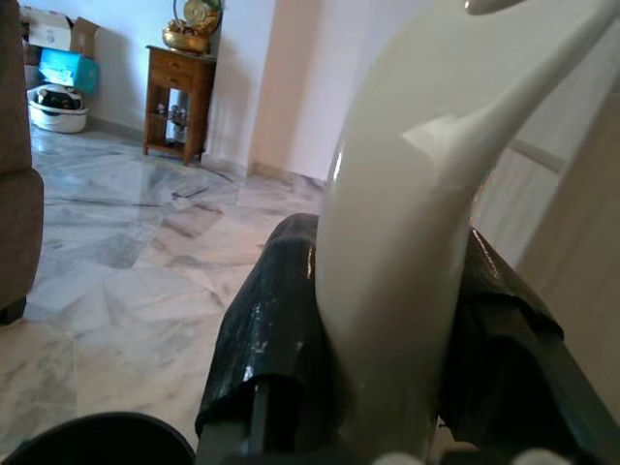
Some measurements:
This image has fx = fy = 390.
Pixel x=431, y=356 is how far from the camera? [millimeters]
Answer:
About 61 millimeters
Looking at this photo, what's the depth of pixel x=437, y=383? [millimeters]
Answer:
About 64 millimeters
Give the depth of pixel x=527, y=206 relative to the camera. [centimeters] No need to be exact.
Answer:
About 82 centimeters
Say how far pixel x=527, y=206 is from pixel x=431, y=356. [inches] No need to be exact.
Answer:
About 34 inches
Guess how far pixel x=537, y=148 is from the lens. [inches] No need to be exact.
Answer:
About 34 inches
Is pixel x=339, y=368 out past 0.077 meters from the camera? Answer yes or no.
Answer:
No
